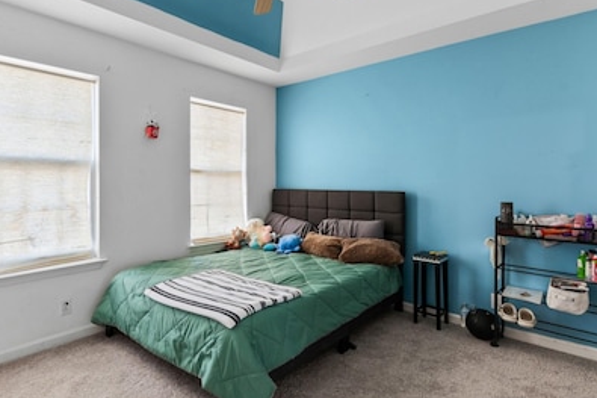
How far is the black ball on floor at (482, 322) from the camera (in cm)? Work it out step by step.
Endpoints: (464, 324), (500, 324)
True size ≈ 28.6 cm
Size in pixels = 500 − 464 = 36 px
Focal length ≈ 380 px
Depth = focal length × true size / size in pixels = 380 × 28.6 / 36 = 301.9 cm
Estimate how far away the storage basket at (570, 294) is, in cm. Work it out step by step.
Endpoints: (545, 297), (589, 296)
True size ≈ 30.5 cm
Size in pixels = √((589 − 545)² + (297 − 296)²) = 44 px
Depth = focal length × true size / size in pixels = 380 × 30.5 / 44 = 263.4 cm
